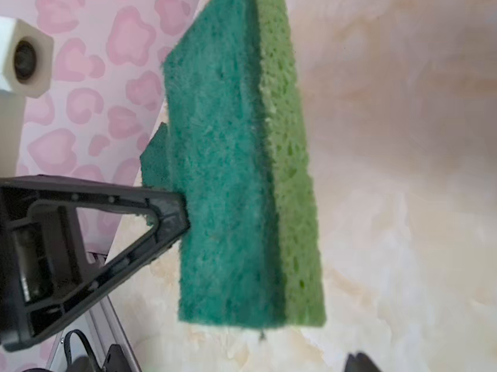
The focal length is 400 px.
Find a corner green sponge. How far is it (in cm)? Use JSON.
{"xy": [230, 151], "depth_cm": 13.8}
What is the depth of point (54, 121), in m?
0.62
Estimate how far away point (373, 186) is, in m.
0.27
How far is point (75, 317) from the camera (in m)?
0.16
